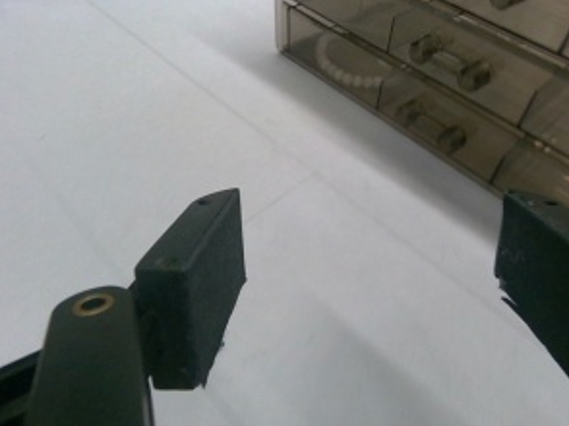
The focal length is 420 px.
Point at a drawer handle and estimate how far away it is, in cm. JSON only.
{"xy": [473, 72], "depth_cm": 16.7}
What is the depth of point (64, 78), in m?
0.237
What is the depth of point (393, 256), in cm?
17.3
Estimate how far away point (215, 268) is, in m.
0.081
